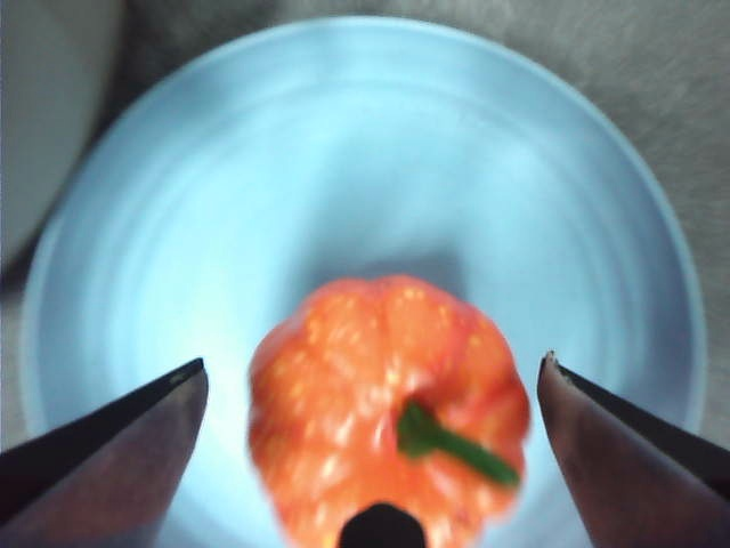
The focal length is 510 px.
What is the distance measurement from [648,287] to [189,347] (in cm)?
15.4

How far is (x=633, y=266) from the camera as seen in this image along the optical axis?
0.556 feet

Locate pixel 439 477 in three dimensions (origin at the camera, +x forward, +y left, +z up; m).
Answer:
(0.125, -0.016, -0.050)

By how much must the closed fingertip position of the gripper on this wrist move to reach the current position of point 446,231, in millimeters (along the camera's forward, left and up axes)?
(45, -25, 40)

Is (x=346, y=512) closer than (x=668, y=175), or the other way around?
(x=346, y=512)

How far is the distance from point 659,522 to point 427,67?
0.13 metres

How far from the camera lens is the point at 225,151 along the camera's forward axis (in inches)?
6.73

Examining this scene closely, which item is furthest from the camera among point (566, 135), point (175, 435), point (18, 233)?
point (566, 135)

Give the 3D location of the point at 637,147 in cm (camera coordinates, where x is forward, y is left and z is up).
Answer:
(18.2, -9.3, 4.4)

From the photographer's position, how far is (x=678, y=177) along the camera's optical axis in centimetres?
18.3

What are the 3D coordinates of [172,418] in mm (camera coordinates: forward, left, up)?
(109, 42, -31)

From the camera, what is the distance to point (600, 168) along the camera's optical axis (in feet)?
0.54

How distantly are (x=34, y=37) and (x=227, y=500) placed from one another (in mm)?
147

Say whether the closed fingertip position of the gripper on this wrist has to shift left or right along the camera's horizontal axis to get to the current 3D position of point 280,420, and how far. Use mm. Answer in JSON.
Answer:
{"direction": "left", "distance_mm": 22}

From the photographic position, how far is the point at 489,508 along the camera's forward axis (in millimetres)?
128

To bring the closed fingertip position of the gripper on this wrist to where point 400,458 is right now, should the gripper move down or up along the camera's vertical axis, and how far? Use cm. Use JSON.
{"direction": "down", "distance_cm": 1.9}

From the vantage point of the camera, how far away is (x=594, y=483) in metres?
0.11

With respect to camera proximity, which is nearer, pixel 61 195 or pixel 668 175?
pixel 61 195

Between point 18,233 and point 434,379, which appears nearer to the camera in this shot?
point 434,379

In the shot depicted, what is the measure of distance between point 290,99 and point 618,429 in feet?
0.43

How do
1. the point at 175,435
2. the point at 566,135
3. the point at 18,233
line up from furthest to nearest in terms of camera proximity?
the point at 566,135 > the point at 18,233 > the point at 175,435

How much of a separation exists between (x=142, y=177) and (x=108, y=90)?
0.089ft

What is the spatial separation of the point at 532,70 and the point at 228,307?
124mm

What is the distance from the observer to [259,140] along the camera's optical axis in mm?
172

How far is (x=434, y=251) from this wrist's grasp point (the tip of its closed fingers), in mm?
60

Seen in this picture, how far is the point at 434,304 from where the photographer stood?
12.7cm

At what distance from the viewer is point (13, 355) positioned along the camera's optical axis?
182 millimetres
